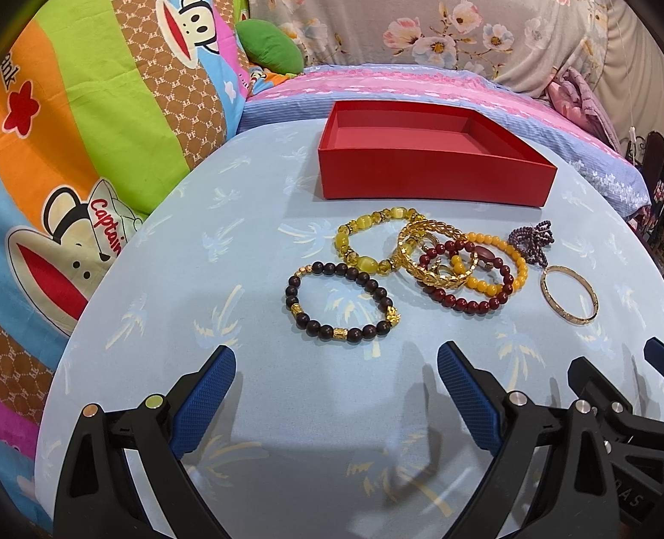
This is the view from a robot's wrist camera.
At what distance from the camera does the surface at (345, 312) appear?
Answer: 0.153 m
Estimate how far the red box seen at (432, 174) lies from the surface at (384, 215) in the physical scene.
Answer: 0.058 m
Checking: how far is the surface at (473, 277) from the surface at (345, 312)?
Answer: 0.088 m
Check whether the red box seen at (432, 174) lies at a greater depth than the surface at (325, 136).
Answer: No
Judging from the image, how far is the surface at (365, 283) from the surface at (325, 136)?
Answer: 0.161 m
